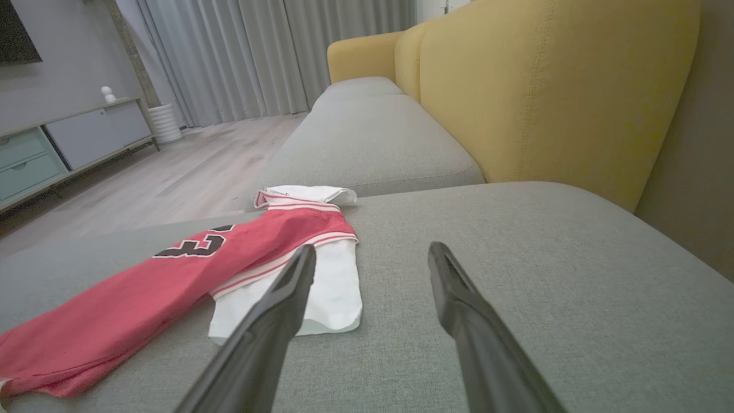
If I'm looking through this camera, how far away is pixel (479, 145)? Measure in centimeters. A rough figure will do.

~68 cm

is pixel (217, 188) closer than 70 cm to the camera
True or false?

false

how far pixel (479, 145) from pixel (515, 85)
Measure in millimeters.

~175 mm

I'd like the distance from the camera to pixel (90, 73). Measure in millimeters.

~2333 mm

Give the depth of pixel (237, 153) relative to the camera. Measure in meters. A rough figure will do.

~2.24 m

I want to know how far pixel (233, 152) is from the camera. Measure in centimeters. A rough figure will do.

~229 cm

